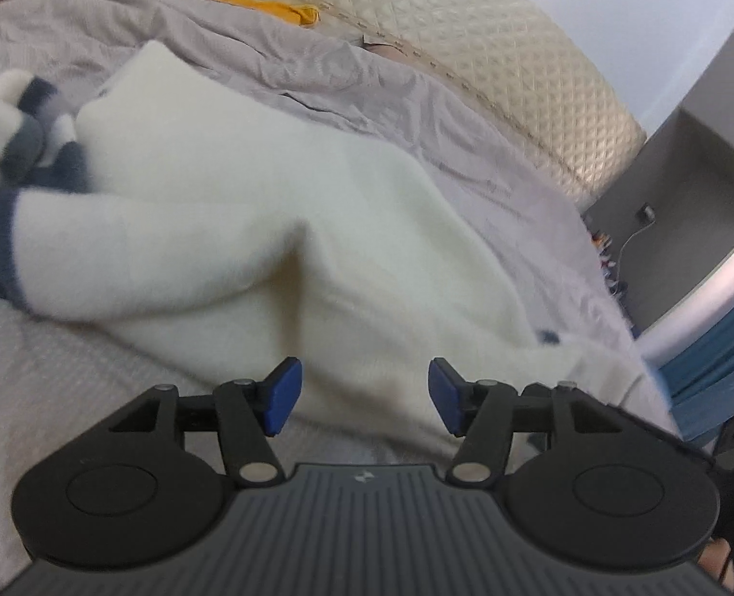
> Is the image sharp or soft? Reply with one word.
Soft
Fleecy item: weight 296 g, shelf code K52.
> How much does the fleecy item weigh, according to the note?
The note gives its weight as 296 g.
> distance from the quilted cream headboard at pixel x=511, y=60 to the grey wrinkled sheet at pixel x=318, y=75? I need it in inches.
25.8
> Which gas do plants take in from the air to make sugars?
Plants take in carbon dioxide to make sugars.
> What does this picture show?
A gripper's two jaws reach towards a cream-coloured fleecy item with dark bands, lying on a grey wrinkled sheet, with a padded headboard behind it.
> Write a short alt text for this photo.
A black gripper with blue fingertips in front of a pale fleecy garment on a bed.
